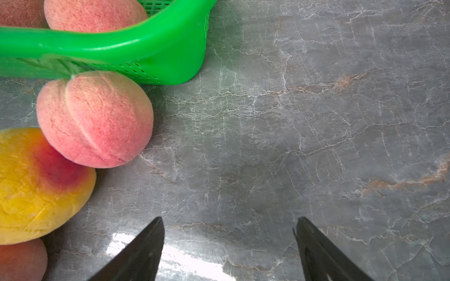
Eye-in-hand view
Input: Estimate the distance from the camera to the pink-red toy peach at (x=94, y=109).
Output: About 0.108 metres.
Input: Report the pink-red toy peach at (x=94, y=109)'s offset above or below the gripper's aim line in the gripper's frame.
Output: 0.055 metres up.
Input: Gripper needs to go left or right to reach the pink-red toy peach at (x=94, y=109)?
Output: Left.
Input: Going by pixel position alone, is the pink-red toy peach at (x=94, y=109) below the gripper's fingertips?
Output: No.
